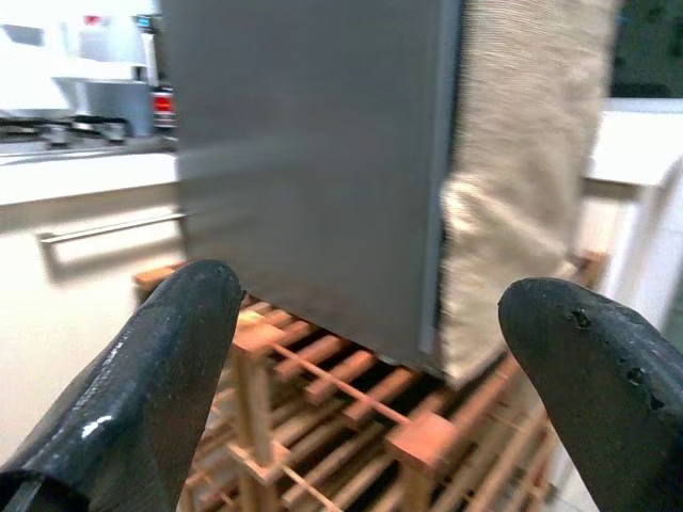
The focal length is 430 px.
**What's the depth of pixel (38, 207) in this frame in m?**
0.515 m

**Quick one: depth of pixel (279, 424) in m?**
0.555 m

**I want to know how far pixel (592, 255) is from the camera. Answer in m.**
0.681 m

**How far is pixel (505, 65) located from pixel (81, 111) in m?**
0.837 m

